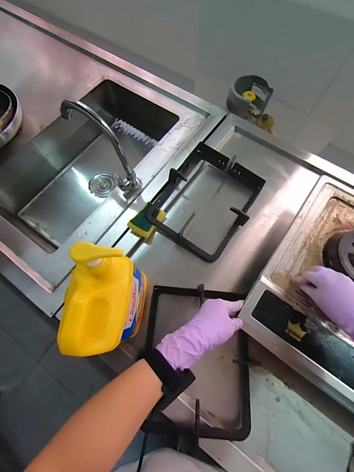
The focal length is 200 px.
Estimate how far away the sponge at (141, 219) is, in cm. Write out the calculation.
Edge pixels: (160, 209), (135, 235)
Physical size ≈ 9.6 cm
Size in pixels = √((160 - 135)² + (235 - 209)²) = 36 px
Distance = focal length · physical size / size in pixels = 200 · 9.6 / 36 = 53.3 cm
